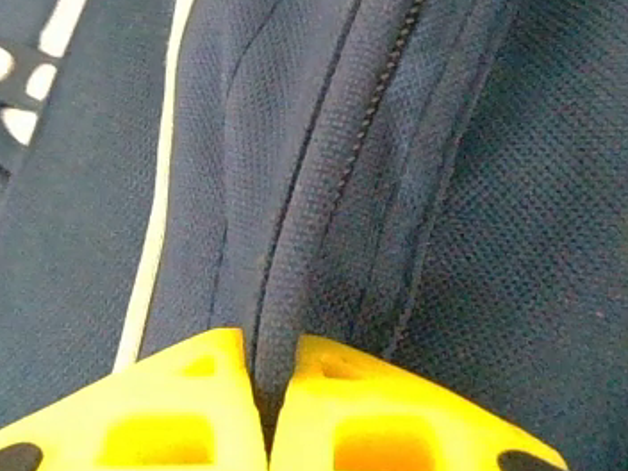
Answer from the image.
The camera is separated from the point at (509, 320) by 9.7 centimeters.
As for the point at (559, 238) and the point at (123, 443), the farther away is the point at (559, 238).
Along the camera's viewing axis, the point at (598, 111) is 10.2 centimeters out.
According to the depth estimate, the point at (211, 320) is 11.2 centimeters from the camera.
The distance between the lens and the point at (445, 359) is 9.7 centimeters.
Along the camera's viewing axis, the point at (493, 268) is 9.8 centimeters out.
